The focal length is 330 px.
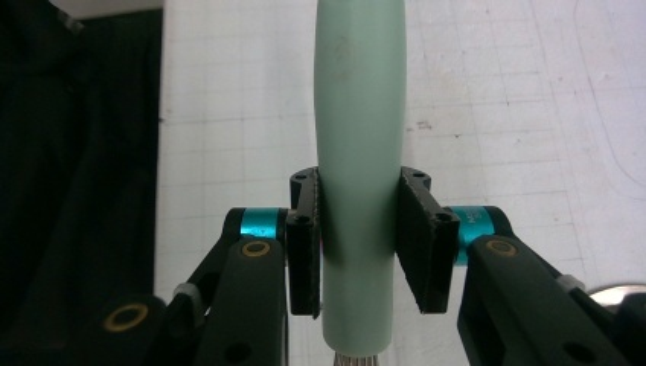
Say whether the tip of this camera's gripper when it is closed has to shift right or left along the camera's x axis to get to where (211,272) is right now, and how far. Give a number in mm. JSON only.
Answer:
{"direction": "left", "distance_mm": 33}

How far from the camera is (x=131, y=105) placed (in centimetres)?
32.8

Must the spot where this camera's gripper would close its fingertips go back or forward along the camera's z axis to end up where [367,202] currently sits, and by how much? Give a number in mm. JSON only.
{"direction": "back", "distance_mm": 29}

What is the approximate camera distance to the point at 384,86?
77 millimetres

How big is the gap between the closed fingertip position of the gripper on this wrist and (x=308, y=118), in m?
0.105

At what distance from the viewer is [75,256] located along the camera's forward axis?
266 mm

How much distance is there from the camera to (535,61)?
0.703 ft

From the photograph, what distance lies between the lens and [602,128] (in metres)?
0.204

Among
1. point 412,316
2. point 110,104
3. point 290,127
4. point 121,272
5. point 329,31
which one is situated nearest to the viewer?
point 329,31

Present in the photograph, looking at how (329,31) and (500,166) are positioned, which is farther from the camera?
(500,166)

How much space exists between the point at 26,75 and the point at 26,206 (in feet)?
0.373

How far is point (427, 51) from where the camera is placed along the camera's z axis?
21.5cm

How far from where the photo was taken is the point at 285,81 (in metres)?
0.210

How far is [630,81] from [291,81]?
0.712ft

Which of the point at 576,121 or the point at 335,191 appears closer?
the point at 335,191

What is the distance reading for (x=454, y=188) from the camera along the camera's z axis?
0.639 feet

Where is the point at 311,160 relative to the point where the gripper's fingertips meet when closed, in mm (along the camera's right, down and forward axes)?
(-16, -19, 86)

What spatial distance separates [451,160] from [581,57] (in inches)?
4.57

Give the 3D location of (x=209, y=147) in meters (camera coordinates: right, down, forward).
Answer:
(-0.068, -0.021, 0.199)

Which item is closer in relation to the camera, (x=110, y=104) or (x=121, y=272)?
(x=121, y=272)

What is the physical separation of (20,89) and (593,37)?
43.8 cm

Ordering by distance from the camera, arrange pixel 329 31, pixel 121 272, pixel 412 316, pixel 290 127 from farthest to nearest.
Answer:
pixel 121 272 > pixel 290 127 > pixel 412 316 > pixel 329 31

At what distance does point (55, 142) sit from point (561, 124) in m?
0.386

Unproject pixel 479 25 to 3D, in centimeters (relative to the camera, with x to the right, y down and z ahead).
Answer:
(10.5, -10.5, 22.0)

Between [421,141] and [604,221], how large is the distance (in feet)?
0.377

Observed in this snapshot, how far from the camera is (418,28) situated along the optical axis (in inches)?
8.62

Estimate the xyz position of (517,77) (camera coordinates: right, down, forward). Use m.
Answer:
(0.125, -0.068, 0.212)
